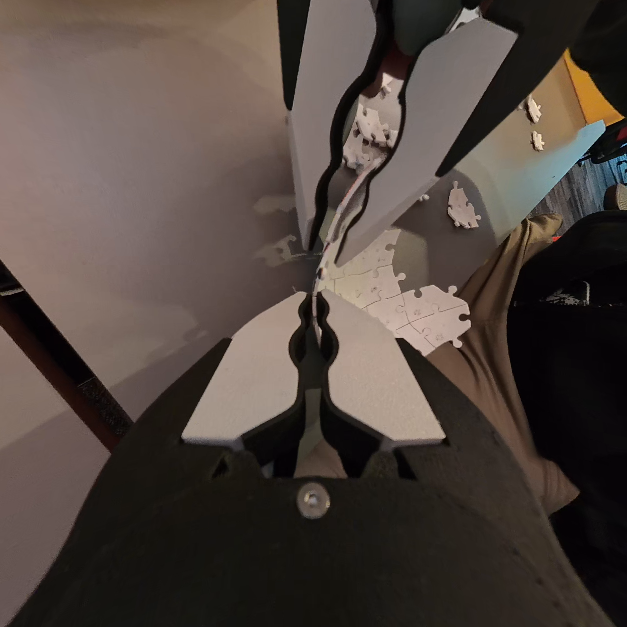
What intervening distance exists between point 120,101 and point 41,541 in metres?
0.20

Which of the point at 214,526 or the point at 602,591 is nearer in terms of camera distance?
the point at 214,526

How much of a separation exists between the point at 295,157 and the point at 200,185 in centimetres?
5.9

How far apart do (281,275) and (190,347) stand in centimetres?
6.7

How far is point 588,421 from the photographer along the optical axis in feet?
0.86

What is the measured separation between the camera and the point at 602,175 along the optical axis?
3.35m

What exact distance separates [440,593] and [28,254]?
6.41 inches

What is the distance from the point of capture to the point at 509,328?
33.9 cm

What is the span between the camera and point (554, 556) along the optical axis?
1.78 inches

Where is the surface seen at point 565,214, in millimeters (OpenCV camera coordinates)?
(2460, -977, 2607)

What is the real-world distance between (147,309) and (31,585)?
117mm

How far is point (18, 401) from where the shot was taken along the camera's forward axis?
0.11m

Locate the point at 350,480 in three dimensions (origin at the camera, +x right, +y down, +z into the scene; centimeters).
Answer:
(0.7, 3.3, 5.2)

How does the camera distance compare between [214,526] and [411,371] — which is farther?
[411,371]

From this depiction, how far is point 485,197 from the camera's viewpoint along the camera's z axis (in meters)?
0.32

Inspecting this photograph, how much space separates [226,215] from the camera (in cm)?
15.1

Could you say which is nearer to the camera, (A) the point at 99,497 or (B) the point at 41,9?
(A) the point at 99,497

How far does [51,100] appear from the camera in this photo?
0.12m

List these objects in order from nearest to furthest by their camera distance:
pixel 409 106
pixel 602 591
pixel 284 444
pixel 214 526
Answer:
1. pixel 214 526
2. pixel 284 444
3. pixel 409 106
4. pixel 602 591

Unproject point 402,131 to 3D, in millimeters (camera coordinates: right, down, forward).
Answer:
(33, -68, 101)

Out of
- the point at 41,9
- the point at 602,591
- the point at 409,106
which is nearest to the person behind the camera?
the point at 409,106

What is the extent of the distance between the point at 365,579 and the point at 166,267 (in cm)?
13.9

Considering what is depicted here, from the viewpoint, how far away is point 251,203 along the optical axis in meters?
0.16
